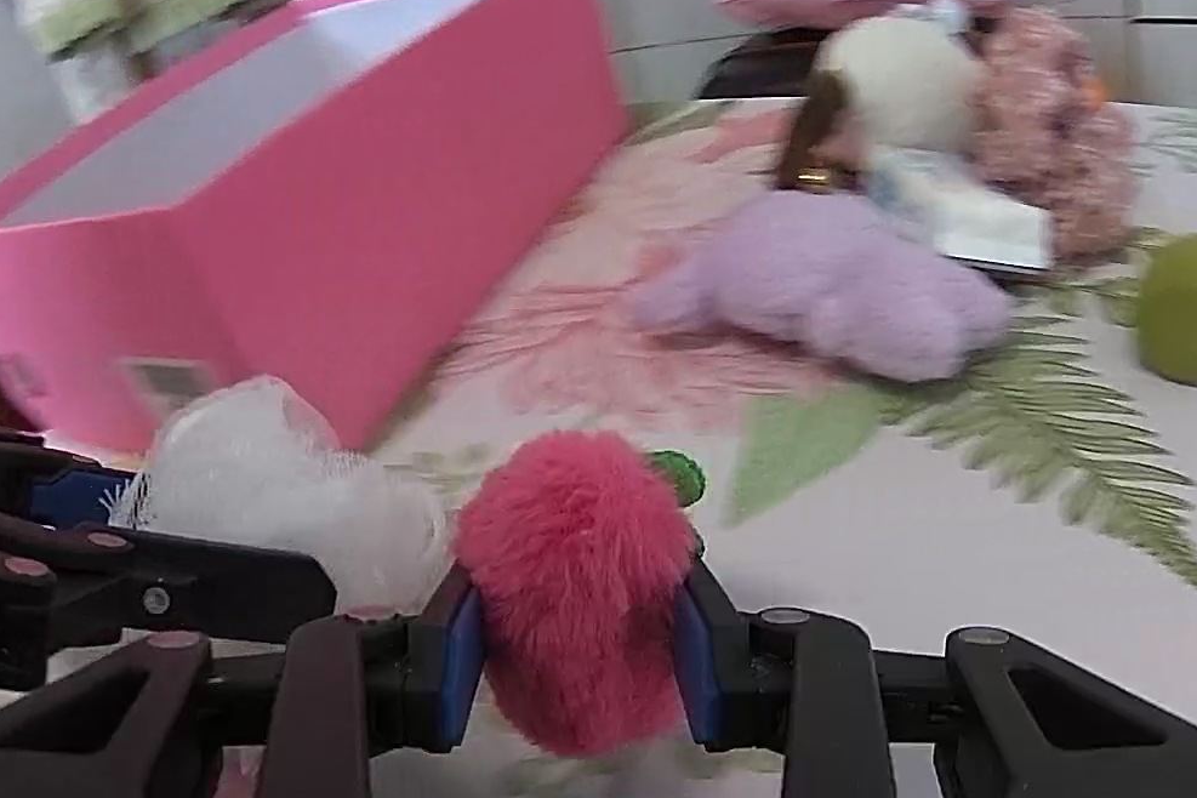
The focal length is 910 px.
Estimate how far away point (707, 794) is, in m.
0.174
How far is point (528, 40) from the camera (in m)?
0.376
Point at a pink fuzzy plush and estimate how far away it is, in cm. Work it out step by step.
Location: (574, 537)
Endpoints: (548, 434), (625, 744)
Size in pixels = √((625 − 548)² + (744 − 434)²) = 319 px
Physical size ≈ 4.8 cm
Distance from the camera = focal length × physical size ÷ size in pixels = 910 × 4.8 ÷ 319 = 13.7 cm
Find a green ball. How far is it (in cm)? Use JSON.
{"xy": [1195, 297], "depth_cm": 21.0}
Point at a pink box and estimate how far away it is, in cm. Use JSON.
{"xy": [312, 198], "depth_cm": 27.4}
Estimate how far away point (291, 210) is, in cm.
26.7
